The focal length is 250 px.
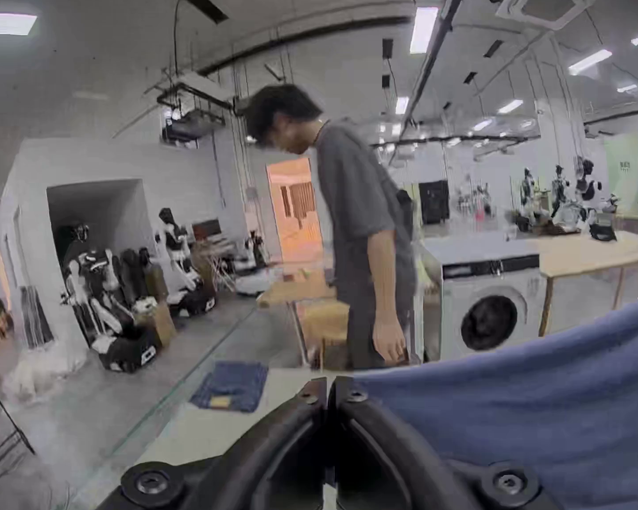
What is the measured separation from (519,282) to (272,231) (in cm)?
592.3

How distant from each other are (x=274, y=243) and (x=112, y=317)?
475.4cm

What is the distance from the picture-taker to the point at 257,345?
229.8 cm

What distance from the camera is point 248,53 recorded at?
2.885 m

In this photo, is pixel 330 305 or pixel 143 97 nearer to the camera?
pixel 330 305

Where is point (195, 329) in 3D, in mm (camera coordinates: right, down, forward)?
(-1546, 903, 2803)

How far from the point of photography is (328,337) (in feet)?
4.733

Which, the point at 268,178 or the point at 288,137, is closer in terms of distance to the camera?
the point at 288,137

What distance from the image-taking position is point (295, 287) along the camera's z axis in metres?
1.515

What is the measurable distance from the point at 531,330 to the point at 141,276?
4.824m

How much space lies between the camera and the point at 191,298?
3098 millimetres

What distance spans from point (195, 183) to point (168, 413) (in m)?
4.908

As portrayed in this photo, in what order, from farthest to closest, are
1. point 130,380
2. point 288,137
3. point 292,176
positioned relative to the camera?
point 292,176 > point 130,380 > point 288,137

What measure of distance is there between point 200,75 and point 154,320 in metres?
3.643

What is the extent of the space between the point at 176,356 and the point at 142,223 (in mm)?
2946

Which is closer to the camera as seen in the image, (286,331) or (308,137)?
(308,137)

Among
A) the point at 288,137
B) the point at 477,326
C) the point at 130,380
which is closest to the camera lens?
the point at 288,137

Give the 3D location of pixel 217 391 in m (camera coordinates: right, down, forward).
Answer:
(-0.378, 0.498, 0.792)

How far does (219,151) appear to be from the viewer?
5.444 meters

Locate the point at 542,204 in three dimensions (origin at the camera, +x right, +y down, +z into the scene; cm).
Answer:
(535.1, -130.6, 443.3)

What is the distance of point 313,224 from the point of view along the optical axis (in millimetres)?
6357

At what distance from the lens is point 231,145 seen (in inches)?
212.20

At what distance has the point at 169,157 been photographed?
4459 millimetres
